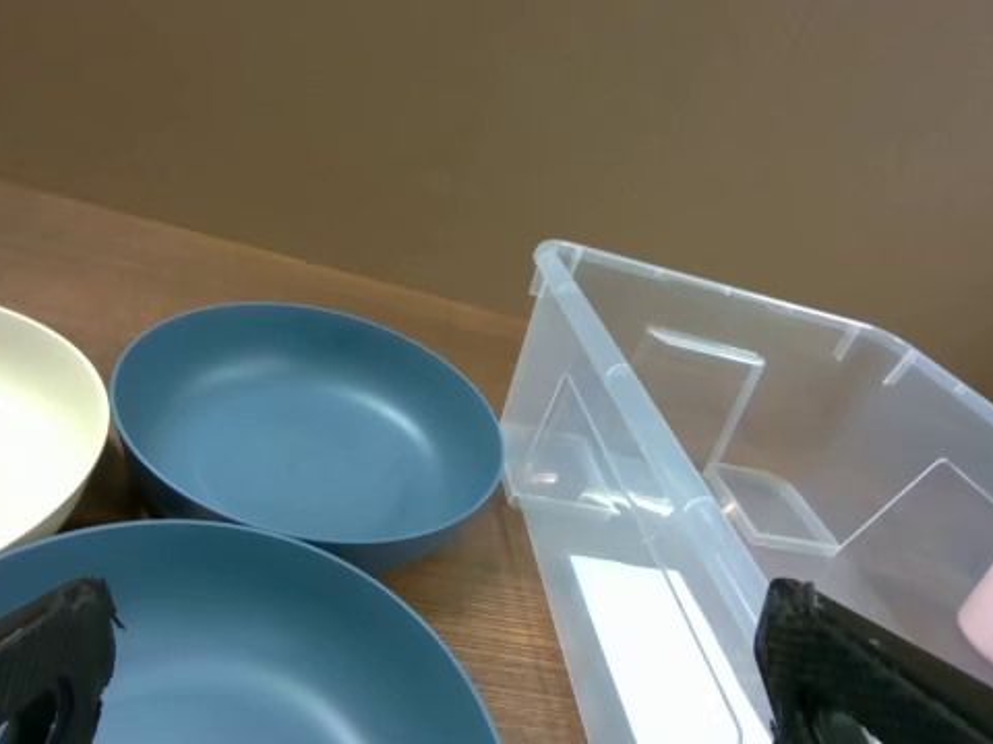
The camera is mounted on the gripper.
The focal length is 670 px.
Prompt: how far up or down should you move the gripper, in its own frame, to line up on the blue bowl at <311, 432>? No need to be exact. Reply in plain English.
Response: The gripper's vertical error to the blue bowl at <311, 432>, expressed in its own frame, is 131mm down.

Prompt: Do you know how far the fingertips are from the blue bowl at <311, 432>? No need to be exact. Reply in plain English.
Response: Measured from the fingertips, the blue bowl at <311, 432> is 306mm away.

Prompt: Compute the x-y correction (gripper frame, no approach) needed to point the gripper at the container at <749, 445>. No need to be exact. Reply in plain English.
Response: To line the gripper up with the container at <749, 445> in its own frame, it should move 213mm to the right and 177mm down.

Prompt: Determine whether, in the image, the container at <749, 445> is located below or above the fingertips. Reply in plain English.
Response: The container at <749, 445> appears above the fingertips in the image.

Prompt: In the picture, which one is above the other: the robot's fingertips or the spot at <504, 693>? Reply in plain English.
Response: The robot's fingertips appear above the spot at <504, 693> in the picture.

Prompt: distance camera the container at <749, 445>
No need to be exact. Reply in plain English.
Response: The container at <749, 445> has a depth from the camera of 464mm.

